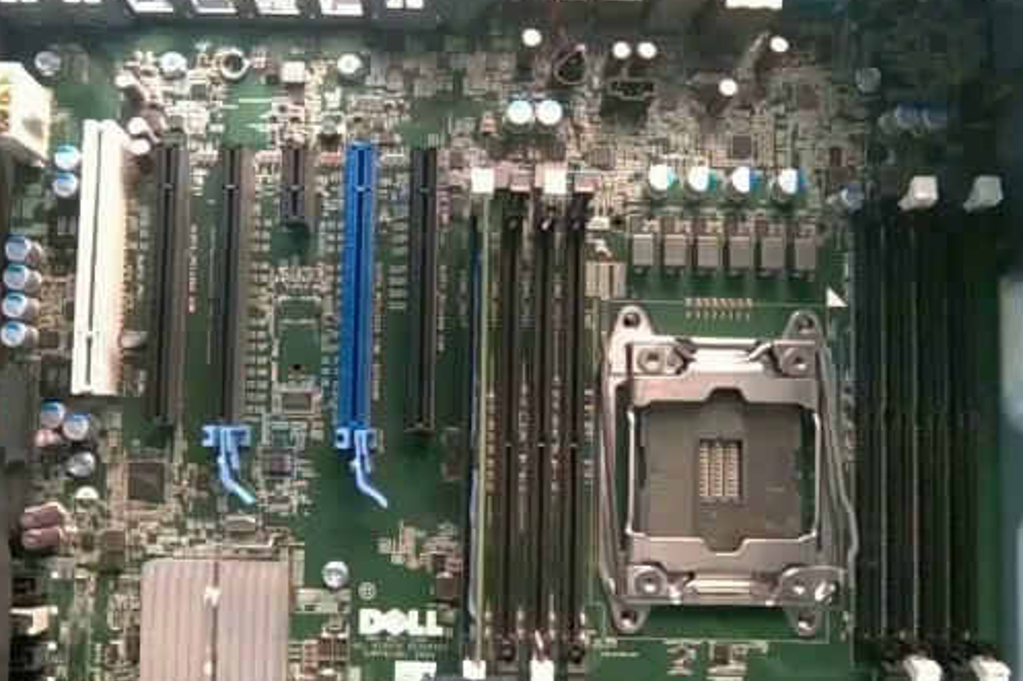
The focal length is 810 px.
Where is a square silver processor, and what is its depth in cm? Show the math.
Position in the image: (721, 494)
Edges: (725, 602), (728, 339)
Size in the image = sqrt((728 - 725)^2 + (602 - 339)^2) = 263 px
Real size: about 8.3 cm
Depth = focal length * real size / size in the image = 810 * 8.3 / 263 = 25.6 cm
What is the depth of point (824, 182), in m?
0.26
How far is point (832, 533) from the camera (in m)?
0.25
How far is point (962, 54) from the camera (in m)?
0.27
